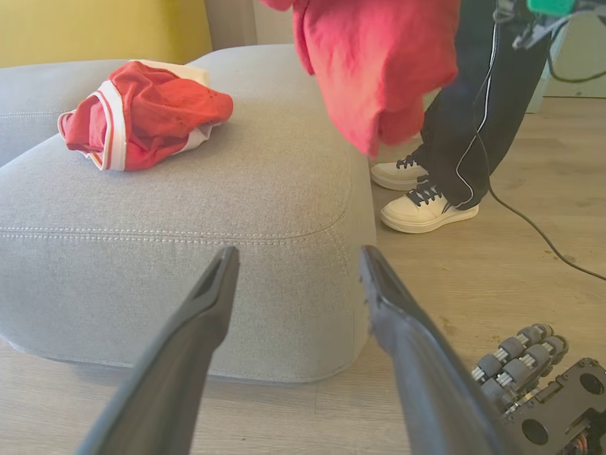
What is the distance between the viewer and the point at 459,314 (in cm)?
62.8

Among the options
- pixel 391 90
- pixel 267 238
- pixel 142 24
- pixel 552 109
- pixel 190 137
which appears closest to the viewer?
pixel 391 90

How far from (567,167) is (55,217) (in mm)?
1426

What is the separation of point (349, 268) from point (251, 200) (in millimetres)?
126

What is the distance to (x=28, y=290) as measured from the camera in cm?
35.7

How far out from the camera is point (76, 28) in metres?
1.06

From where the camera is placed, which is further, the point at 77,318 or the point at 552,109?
the point at 552,109

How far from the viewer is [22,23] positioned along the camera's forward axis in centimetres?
107.3

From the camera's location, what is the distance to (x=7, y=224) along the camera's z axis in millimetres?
343

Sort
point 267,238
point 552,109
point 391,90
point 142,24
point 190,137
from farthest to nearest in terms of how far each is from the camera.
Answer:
point 552,109
point 142,24
point 190,137
point 267,238
point 391,90

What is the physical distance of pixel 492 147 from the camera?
67.7 centimetres

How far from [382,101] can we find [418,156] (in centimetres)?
78.7

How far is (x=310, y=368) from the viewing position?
1.301ft

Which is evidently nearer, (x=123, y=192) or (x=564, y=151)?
(x=123, y=192)

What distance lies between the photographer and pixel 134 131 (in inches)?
13.55

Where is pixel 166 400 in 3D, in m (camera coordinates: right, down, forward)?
(-0.027, 0.034, 0.061)

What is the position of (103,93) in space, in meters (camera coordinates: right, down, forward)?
(-0.228, -0.153, 0.346)

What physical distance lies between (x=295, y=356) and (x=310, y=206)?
0.609 feet

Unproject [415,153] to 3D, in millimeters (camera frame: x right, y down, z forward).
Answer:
(335, -221, 915)

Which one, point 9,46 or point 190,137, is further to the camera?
point 9,46

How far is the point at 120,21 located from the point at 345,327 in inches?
50.14

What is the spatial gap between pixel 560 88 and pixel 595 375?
1.85 metres

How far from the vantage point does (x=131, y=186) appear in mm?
349
